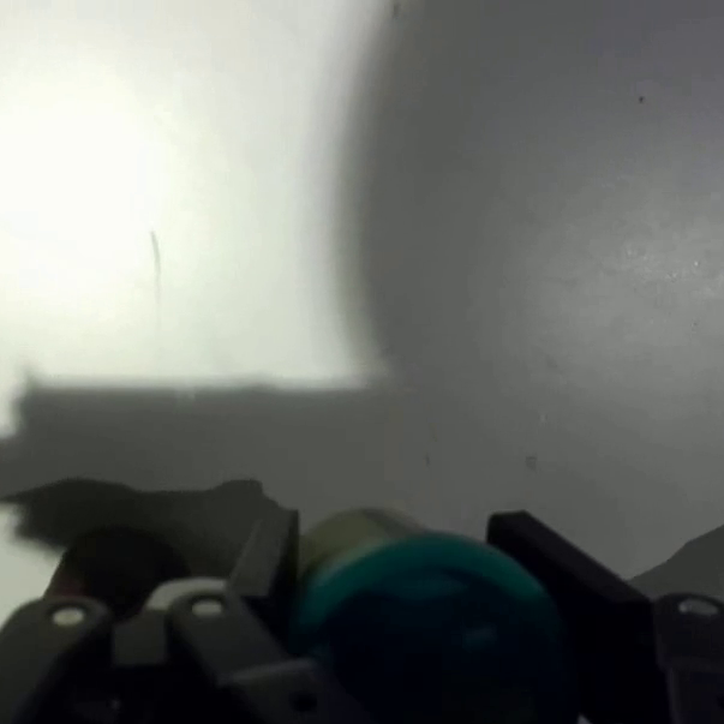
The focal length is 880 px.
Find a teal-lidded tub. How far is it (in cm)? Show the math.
Position in the image: (441, 650)
Opposite edges: (295, 599), (578, 680)
Apparent span = sqrt((578 - 295)**2 + (680 - 599)**2) = 294 px
Real span ~ 4.5 cm
Distance from the camera = focal length * real span / apparent span = 880 * 4.5 / 294 = 13.5 cm
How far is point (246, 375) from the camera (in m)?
0.22
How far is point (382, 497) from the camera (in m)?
0.23
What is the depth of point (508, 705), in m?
0.14
